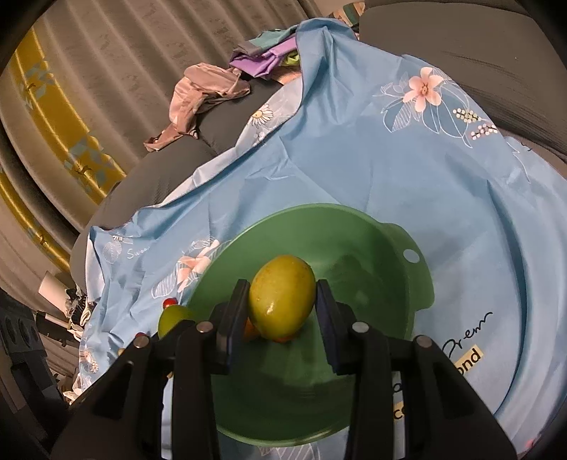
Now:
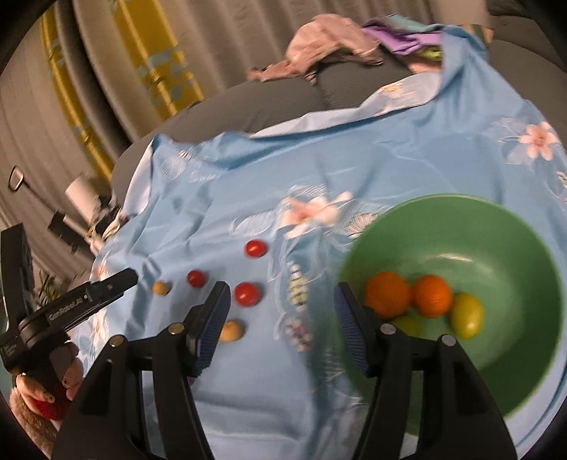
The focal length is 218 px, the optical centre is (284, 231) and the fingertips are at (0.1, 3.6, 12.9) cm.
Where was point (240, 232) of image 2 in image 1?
[159, 295]
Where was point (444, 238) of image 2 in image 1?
[284, 252]
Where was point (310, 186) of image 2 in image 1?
[201, 239]
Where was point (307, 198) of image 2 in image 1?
[197, 252]
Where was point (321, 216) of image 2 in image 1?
[197, 266]
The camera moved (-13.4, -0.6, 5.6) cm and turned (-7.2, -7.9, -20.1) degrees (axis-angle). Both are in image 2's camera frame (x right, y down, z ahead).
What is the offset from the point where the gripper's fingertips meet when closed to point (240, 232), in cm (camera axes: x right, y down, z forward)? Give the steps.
Same point in image 1: (159, 295)
Lens distortion: too large to triangulate
Depth ≈ 32.2 cm
Right of the camera = (x - centre x) · depth / focal length = (240 - 284) · 32.2 / 218 = -6.5 cm
Down from the camera = (y - centre y) · depth / focal length = (232 - 231) · 32.2 / 218 = 0.1 cm
From the fingertips = (right, down, depth) - fingertips = (-6.5, 0.1, 32.2) - (0.1, 3.6, 12.9) = (-6.6, -3.5, 19.3) cm
Would the fingertips close on that exact spot? no
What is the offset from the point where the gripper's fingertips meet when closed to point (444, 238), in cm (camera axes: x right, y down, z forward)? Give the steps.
Same point in image 1: (284, 252)
Lens distortion: too large to triangulate
Depth ≈ 18.4 cm
Right of the camera ≈ 16.9 cm
Down from the camera ≈ 0.7 cm
From the fingertips = (right, down, depth) - fingertips = (16.9, 0.7, 18.4) - (0.1, 3.6, 12.9) = (16.8, -2.9, 5.5) cm
Would the fingertips close on that exact spot? no
